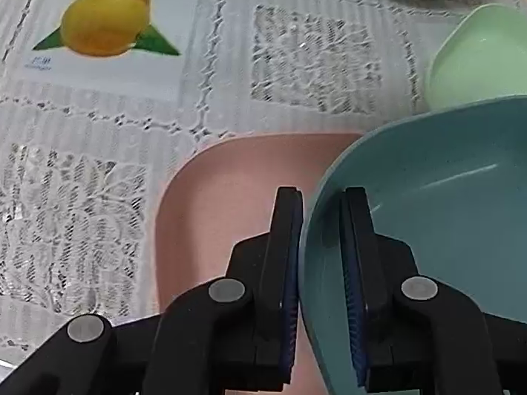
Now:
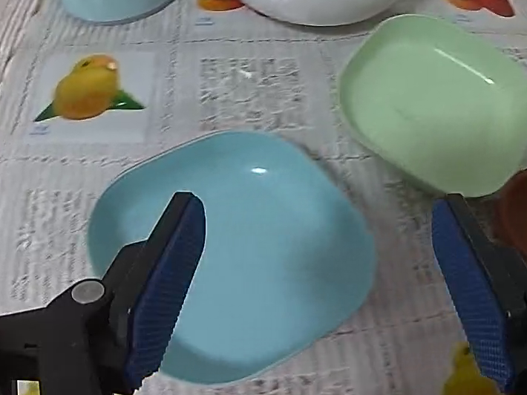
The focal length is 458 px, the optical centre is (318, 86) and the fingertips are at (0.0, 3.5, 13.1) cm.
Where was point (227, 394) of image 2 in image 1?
out of view
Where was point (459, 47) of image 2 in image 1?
out of view
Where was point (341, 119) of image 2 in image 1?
[421, 112]
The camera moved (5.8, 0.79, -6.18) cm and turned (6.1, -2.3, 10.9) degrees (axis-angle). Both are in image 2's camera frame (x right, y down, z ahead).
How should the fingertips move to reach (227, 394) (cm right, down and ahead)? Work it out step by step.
In image 1: out of view, so can't triangulate
Depth by eye ≈ 19.8 cm
Right of the camera ≈ -4.8 cm
Down from the camera ≈ 16.2 cm
Offset = (right, down, depth) - fingertips = (-4.8, 16.2, 19.8) - (0.0, 3.5, 13.1) = (-4.8, 12.7, 6.7) cm
Between the fingers? no
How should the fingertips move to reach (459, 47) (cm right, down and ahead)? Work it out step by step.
In image 1: out of view, so can't triangulate
Depth by eye ≈ 36.1 cm
Right of the camera ≈ 11.6 cm
Down from the camera ≈ -3.2 cm
Offset = (right, down, depth) - fingertips = (11.6, -3.2, 36.1) - (0.0, 3.5, 13.1) = (11.6, -6.7, 23.0) cm
Between the fingers? no
